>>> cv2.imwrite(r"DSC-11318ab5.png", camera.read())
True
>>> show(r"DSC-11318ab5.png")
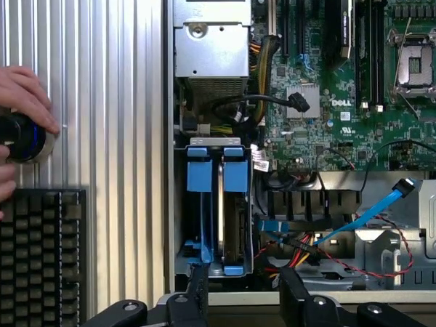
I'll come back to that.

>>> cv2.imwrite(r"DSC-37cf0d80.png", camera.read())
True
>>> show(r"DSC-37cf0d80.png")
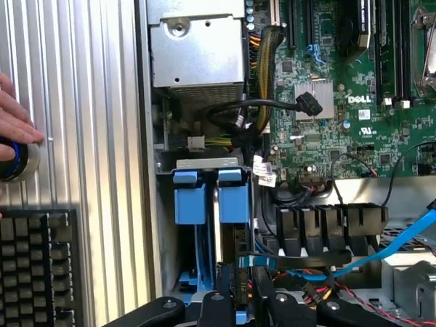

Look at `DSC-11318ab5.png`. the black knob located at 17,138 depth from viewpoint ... 35.8 cm.
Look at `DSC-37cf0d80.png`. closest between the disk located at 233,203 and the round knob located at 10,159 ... The disk.
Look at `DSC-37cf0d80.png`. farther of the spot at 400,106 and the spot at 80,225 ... The spot at 80,225.
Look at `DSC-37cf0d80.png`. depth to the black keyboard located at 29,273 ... 34.7 cm.
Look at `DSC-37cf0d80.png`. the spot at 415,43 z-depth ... 32.9 cm.
